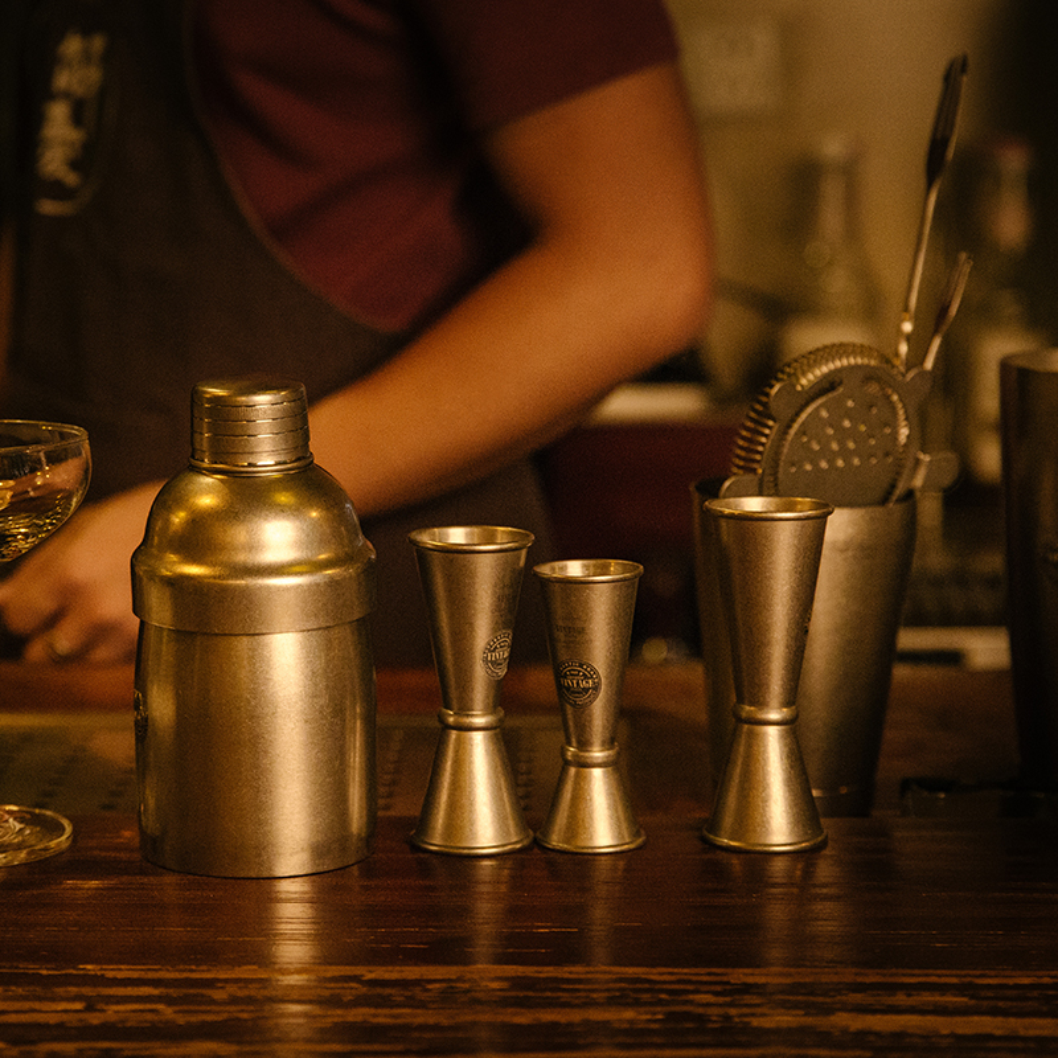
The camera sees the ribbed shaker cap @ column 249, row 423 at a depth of 75.2 cm.
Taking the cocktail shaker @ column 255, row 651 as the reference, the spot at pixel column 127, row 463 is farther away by 48.7 cm.
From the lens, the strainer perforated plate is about 82.3 cm away.
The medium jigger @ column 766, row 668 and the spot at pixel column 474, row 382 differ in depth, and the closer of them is the medium jigger @ column 766, row 668.
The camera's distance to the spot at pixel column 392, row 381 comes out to 112.4 cm.
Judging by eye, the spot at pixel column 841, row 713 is 83.4 cm from the camera.
